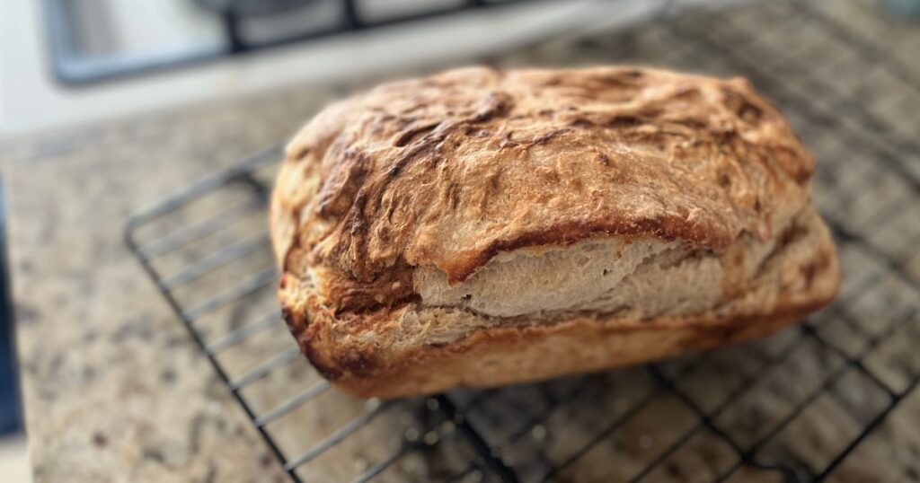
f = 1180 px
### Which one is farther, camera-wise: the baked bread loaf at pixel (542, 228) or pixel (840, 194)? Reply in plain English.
When the baked bread loaf at pixel (542, 228) and pixel (840, 194) are compared by camera distance, the farther is pixel (840, 194).

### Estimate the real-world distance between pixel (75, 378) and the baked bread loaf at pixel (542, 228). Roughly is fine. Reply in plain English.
distance from pixel (75, 378) to the baked bread loaf at pixel (542, 228) is roughly 24 cm

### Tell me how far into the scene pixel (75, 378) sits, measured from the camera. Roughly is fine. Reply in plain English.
Pixel (75, 378) is at a depth of 53 cm.

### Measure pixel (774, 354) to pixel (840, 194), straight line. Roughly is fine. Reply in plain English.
The actual distance between pixel (774, 354) and pixel (840, 194) is close to 12 cm.

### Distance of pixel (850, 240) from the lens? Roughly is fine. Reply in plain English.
The camera sees pixel (850, 240) at a depth of 56 cm.

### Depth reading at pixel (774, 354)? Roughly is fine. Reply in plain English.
The picture puts pixel (774, 354) at a depth of 53 cm.

